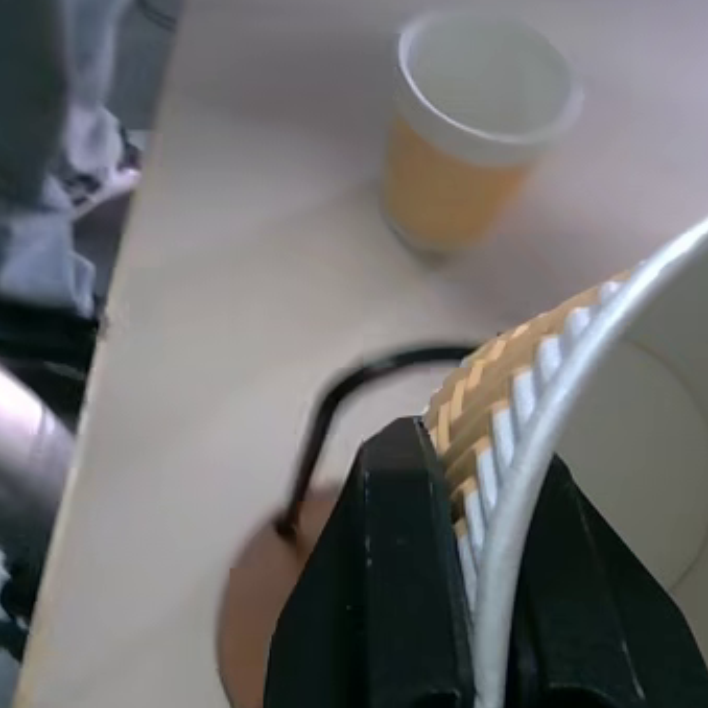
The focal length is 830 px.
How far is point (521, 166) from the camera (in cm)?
33.1
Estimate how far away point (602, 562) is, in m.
0.066
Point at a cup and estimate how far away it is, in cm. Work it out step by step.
Location: (485, 88)
Endpoints: (472, 241), (495, 18)
Size in pixels = sqrt((495 - 472)**2 + (241 - 18)**2) = 224 px
Real size ~ 9.4 cm
Distance from the camera = focal length * real size / size in pixels = 830 * 9.4 / 224 = 34.8 cm
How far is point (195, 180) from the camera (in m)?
0.373
